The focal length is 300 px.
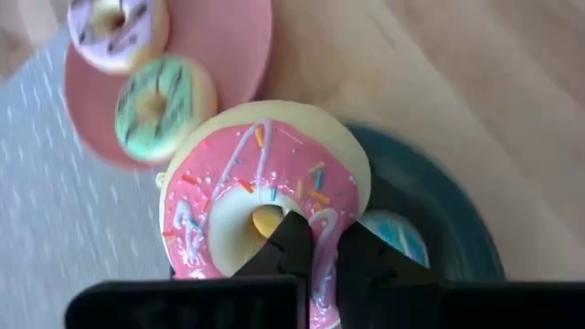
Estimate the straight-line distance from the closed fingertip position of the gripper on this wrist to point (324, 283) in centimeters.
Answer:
2.9

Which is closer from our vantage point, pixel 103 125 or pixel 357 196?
pixel 357 196

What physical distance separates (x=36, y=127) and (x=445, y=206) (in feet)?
1.307

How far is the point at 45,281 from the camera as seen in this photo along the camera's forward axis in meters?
0.281

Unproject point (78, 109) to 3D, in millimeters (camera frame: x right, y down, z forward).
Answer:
(-190, -51, 257)

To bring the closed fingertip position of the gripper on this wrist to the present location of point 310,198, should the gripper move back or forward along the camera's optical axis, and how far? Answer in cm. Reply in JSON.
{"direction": "back", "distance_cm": 2.6}

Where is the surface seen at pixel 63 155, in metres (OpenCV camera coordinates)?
(-0.235, -0.012, 0.297)

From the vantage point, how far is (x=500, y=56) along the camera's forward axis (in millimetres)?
180

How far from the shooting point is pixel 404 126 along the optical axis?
19.3 cm

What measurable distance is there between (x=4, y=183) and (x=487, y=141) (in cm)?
45.9

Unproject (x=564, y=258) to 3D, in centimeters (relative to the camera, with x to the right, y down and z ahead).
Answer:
(14.4, 4.9, 15.7)

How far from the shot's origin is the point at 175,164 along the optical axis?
9.6 cm

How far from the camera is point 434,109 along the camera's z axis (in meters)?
0.189

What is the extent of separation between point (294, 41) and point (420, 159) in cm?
13.2

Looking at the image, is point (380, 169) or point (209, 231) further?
point (380, 169)

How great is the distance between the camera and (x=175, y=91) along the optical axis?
8.32 inches

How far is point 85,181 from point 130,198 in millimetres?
61

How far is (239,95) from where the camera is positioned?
0.752 ft

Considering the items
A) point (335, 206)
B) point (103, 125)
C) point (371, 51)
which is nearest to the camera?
point (335, 206)

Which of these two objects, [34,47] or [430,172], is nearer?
[430,172]

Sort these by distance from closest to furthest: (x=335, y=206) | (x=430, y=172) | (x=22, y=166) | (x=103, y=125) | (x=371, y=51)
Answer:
(x=335, y=206) < (x=430, y=172) < (x=371, y=51) < (x=103, y=125) < (x=22, y=166)

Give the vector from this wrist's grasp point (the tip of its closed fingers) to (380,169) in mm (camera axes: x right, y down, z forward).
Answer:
(41, -18, 69)

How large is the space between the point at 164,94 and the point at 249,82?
0.063 metres

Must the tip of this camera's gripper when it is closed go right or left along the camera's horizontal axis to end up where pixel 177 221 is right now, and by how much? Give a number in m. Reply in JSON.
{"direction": "left", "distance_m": 0.047}

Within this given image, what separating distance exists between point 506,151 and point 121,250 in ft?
0.986

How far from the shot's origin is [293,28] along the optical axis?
231 millimetres

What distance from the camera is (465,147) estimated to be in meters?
0.180
